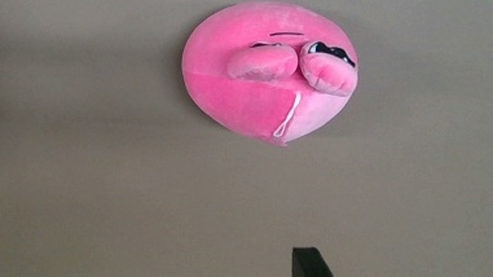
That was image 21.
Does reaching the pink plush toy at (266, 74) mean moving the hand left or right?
right
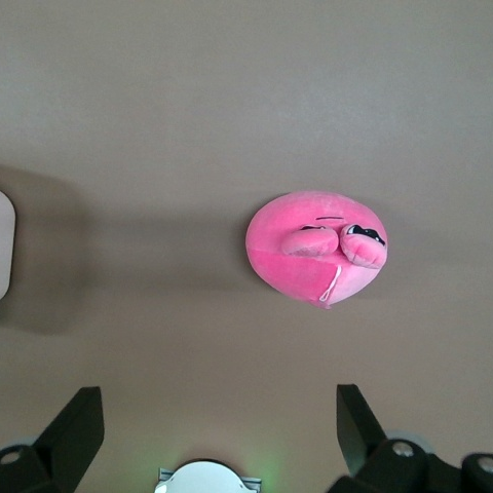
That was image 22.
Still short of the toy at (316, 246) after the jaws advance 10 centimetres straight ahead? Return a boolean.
true
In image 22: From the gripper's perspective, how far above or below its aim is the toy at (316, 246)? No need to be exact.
3 centimetres up
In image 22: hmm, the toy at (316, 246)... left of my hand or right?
right
